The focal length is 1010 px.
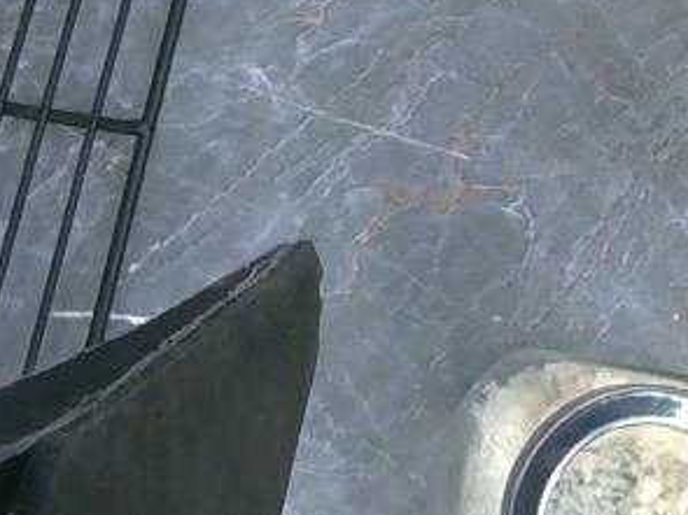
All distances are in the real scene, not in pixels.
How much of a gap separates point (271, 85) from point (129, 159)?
0.053m

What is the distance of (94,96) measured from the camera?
1.221 feet

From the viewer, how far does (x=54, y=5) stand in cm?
37.7

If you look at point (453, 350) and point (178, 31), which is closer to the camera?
point (453, 350)

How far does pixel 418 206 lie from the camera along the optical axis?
35.8 cm

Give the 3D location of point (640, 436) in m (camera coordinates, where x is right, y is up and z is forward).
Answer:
(0.071, -0.044, 0.241)

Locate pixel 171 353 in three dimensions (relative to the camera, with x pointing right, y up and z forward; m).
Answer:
(-0.016, -0.009, 0.109)

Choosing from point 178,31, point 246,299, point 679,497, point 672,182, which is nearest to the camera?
point 246,299

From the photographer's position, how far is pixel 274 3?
0.372m

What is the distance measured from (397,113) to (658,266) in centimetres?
10.8

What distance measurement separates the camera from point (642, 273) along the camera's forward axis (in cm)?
34.7

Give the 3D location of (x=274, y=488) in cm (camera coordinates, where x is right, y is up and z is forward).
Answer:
(-0.8, -2.9, 13.8)

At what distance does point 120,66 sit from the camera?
0.373 m

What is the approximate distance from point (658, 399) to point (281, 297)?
136 millimetres

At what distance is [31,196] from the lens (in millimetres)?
370

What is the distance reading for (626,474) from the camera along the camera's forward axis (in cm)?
24.1

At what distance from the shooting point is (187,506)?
112mm

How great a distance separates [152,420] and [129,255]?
0.881 feet

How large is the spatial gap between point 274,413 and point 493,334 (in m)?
0.222

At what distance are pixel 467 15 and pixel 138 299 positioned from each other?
149 millimetres

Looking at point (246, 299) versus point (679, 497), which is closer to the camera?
point (246, 299)

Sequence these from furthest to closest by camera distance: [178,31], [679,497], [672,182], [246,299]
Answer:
[178,31] > [672,182] > [679,497] > [246,299]

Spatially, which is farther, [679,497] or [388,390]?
[388,390]
